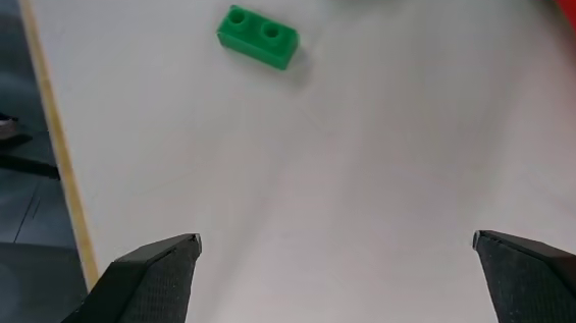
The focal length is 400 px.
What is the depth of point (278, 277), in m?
0.16
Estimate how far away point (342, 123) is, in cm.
17.7
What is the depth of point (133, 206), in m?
0.17
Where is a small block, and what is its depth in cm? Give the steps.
Position in the image: (259, 36)
Opposite edges: (222, 21), (294, 52)
Size in pixels = sqrt((294 - 222)**2 + (52 - 21)**2) = 78 px
Physical size ~ 3.4 cm
Distance = focal length * physical size / size in pixels = 400 * 3.4 / 78 = 17.4 cm
